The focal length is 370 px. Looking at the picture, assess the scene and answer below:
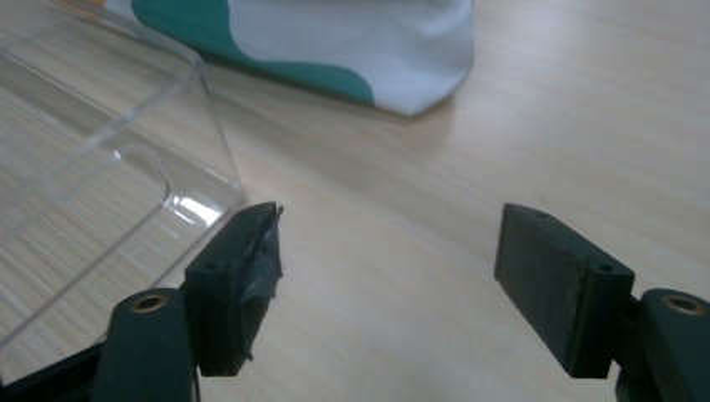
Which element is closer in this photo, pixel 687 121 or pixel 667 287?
pixel 667 287

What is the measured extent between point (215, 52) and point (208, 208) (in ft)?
0.399

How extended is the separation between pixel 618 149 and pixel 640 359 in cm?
20.3

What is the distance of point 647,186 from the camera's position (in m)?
0.204

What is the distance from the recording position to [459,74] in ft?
0.739

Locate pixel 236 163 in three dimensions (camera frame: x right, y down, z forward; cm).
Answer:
(-6.8, -2.2, 21.1)

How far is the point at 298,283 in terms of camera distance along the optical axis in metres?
0.169

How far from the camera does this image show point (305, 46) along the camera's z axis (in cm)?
21.6

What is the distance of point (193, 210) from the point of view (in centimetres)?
19.1

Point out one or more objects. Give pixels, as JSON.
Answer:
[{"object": "teal band", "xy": [313, 76]}]

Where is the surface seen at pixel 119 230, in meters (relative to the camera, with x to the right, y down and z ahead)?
(-0.119, 0.015, 0.183)

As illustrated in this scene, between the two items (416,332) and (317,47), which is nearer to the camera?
(416,332)

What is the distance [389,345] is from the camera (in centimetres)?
15.4

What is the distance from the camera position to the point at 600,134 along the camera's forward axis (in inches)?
9.03

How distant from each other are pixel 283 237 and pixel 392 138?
9.2 cm

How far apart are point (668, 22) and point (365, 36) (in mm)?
288

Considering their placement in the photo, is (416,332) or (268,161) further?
(268,161)

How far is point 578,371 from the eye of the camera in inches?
2.80
